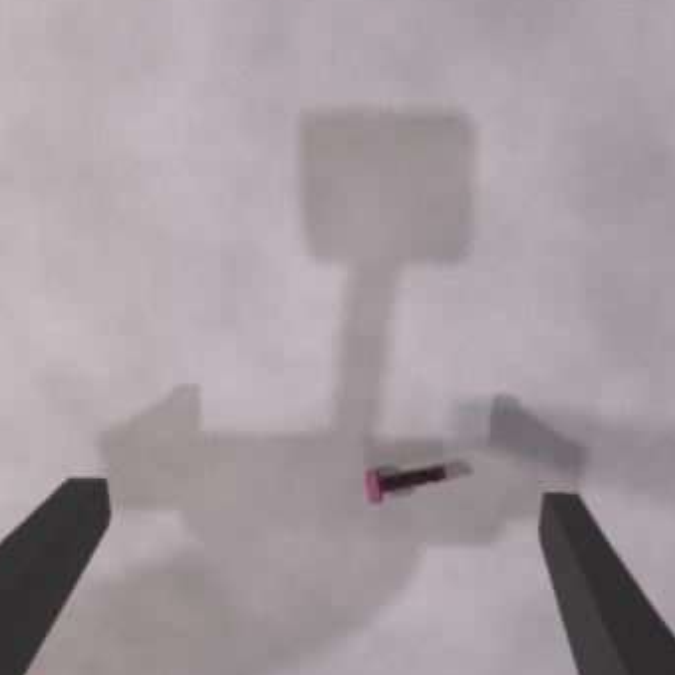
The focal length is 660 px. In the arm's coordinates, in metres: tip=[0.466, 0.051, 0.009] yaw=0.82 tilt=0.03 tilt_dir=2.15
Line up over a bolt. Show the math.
Bolt: at (400, 481)
Spot straight below the gripper: (345, 368)
Offset right in the image ≈ 0.019 m
Offset up in the image ≈ -0.037 m
Image right, in the arm's axes = (cos(yaw), sin(yaw)) = (cos(0.82), sin(0.82)) = (0.682, 0.731)
Image up, in the arm's axes = (-sin(yaw), cos(yaw)) = (-0.731, 0.682)
Move = offset right × image right + offset up × image up = 0.019 × (0.682, 0.731) + (-0.037) × (-0.731, 0.682) = (0.040, -0.011) m
Goal = tip + move = (0.466, 0.051) + (0.040, -0.011) = (0.506, 0.040) m
Distance to move = √(0.040² + (-0.011)²) = 0.041 m
Lined up already (within 0.02 m)? 0.041 ≥ 0.02, so no
